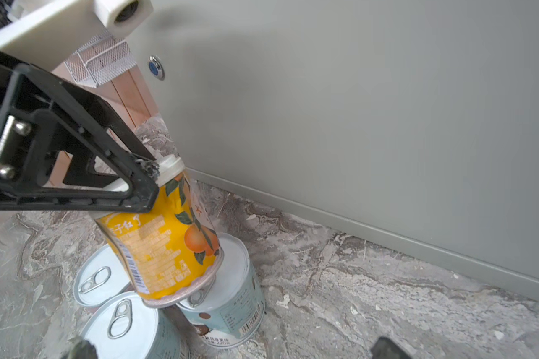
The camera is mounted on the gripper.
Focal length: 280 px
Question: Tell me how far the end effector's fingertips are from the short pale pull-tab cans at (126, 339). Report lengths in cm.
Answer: 15.9 centimetres

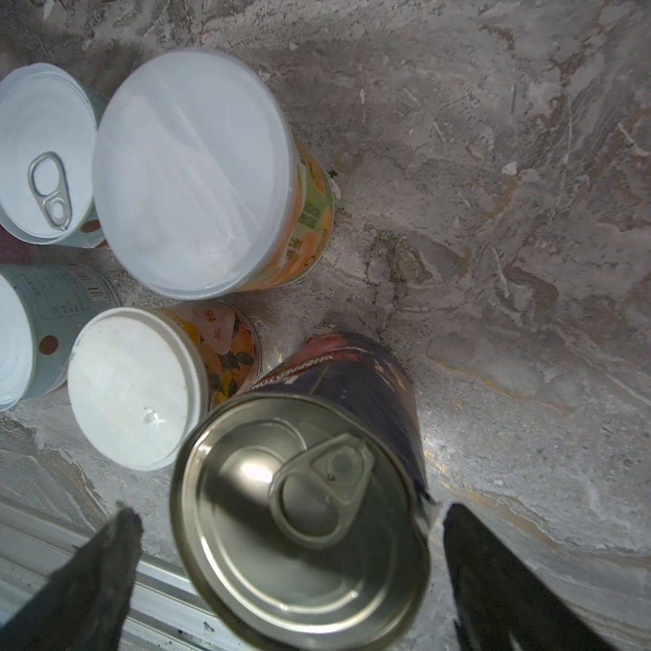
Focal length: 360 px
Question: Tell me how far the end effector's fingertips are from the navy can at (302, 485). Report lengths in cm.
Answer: 1.0 centimetres

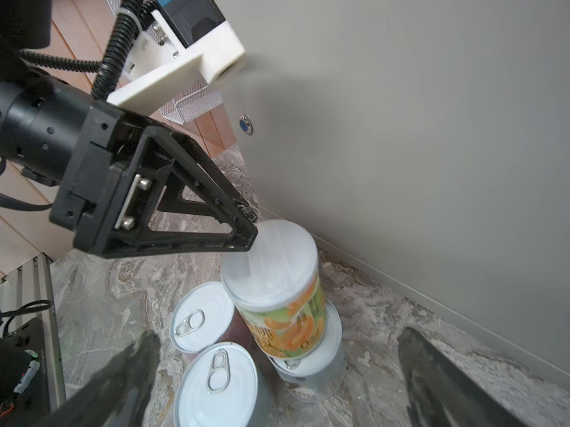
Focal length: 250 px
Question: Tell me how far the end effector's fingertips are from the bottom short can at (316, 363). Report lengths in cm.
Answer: 13.9 centimetres

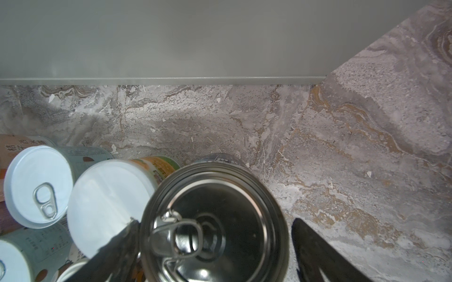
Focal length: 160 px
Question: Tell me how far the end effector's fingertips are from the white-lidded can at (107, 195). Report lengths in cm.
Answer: 8.5 centimetres

